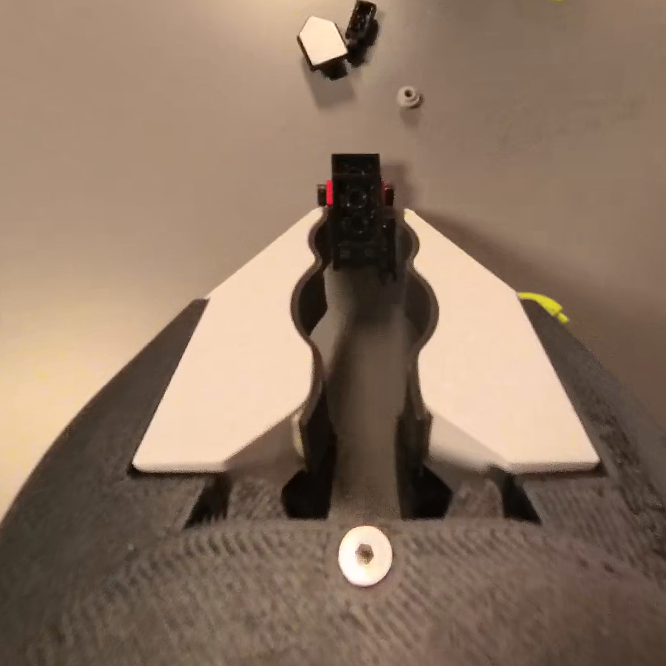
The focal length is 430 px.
> I need to know which of the small black lego assembly at <358, 212> and the spot at <7, 196> is farther from the camera. Tell me briefly.
It's the spot at <7, 196>.
> closer one? the spot at <629, 428> / the tan table at <133, 134>
Tell me briefly.
The spot at <629, 428>, it seems.
> Between the tiny grey round stud at <409, 97> and the spot at <446, 108>, what's the distance in millimetres? Tell me briefly.
I'd say 15mm.
> From the camera, how far is the tiny grey round stud at <409, 97> in millimetres? Tell me briefly.
The tiny grey round stud at <409, 97> sits about 145mm away.
> What is the distance between the camera and the spot at <238, 434> in millimetres? Tell me briefly.
I'd say 73mm.
> Estimate how far from the lens the spot at <446, 108> is. Use millimetres. Tell me briefly.
Maybe 148mm.
> depth check: the spot at <156, 237> beyond the spot at <3, 658>?
Yep.
